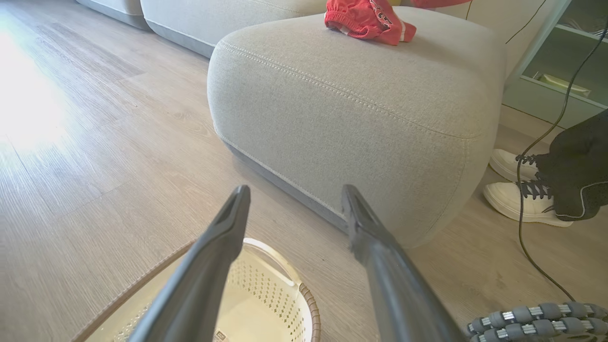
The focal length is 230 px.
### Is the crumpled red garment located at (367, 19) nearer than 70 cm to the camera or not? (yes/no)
yes

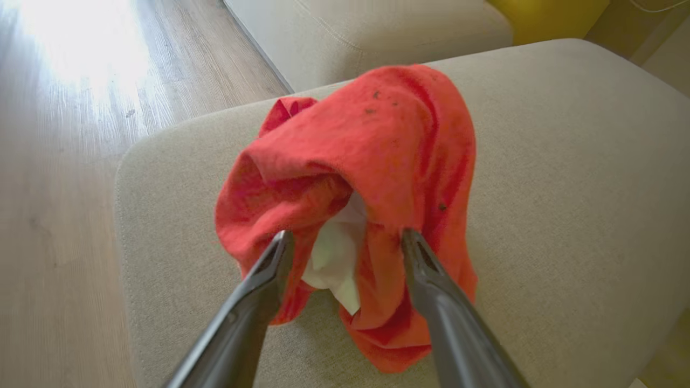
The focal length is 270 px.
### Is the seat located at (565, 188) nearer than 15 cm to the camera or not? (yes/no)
no

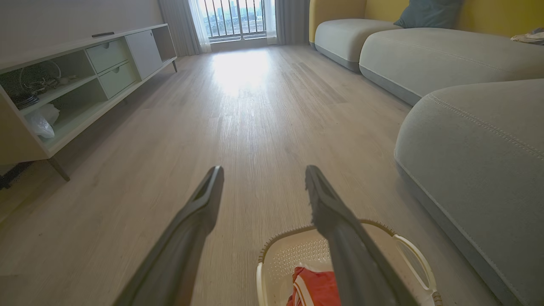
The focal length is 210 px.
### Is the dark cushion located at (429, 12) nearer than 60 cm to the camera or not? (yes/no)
no

